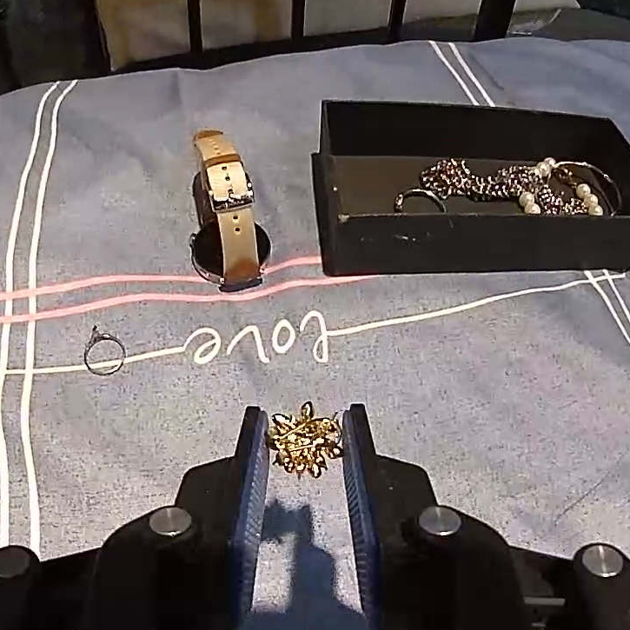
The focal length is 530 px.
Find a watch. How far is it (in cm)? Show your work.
Position in the image: (229, 243)
Endpoints: (230, 141), (230, 289)
Span in pixels = 289 - 141 = 148 px
Real span ≈ 7.0 cm
Distance = focal length × real span / span in pixels = 530 × 7.0 / 148 = 25.1 cm
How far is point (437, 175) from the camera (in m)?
0.307
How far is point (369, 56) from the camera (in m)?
0.390
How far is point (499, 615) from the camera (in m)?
0.053
